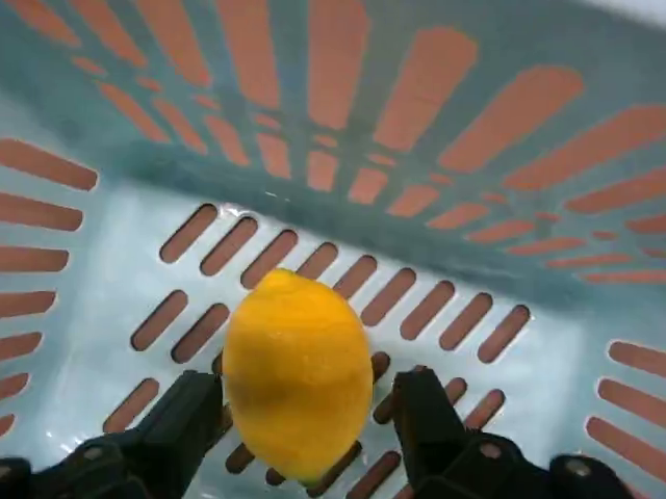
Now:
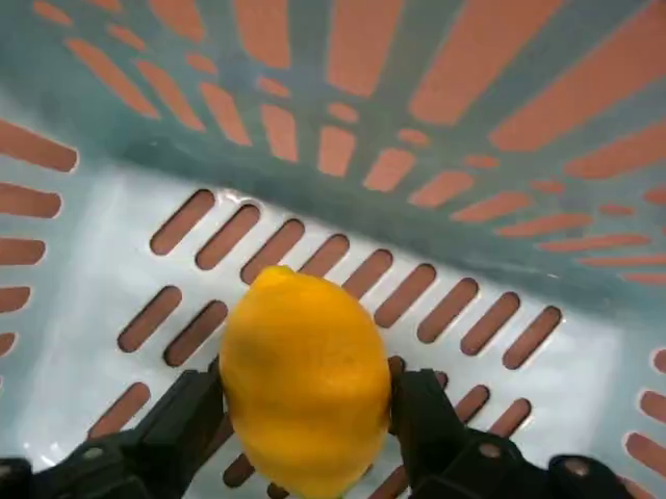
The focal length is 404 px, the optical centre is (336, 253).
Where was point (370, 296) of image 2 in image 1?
[358, 298]
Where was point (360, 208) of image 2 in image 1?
[347, 219]
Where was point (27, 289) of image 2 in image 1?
[53, 293]
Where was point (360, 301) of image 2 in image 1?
[349, 303]
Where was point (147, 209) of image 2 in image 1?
[157, 222]
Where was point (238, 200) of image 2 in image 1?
[238, 213]
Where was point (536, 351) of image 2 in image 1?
[508, 346]
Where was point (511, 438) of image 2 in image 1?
[490, 428]
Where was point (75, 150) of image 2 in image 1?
[95, 171]
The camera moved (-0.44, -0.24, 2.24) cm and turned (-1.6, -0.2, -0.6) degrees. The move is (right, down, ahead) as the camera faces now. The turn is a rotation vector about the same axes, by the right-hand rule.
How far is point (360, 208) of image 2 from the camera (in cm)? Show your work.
Same point in image 1: (347, 219)
Lens distortion: small
Corrected for the turn = (347, 219) rotated by (1.6, 0.2, 0.6) degrees = (349, 208)
Parallax in x = 349 − 360 = -11 px
Pixels from centre = 349 − 336 = 13 px
Depth = (focal length × move right − pixels from centre × move ahead) / parallax = (404 × (-0.44) − 13 × 2.24) / (-11) = (-177.76 − 29.12) / (-11) = -206.88 / (-11) = 18.8 cm
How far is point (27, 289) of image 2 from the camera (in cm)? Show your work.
Same point in image 1: (53, 293)
Lens distortion: small
Corrected for the turn = (53, 293) rotated by (1.6, 0.2, 0.6) degrees = (55, 279)
Parallax in x = 55 − 27 = 28 px
Pixels from centre = 55 − 336 = -281 px
Depth = (focal length × move right − pixels from centre × move ahead) / parallax = (404 × (-0.44) − (-281) × 2.24) / 28 = (-177.76 − (-629.44)) / 28 = 451.68 / 28 = 16.1 cm
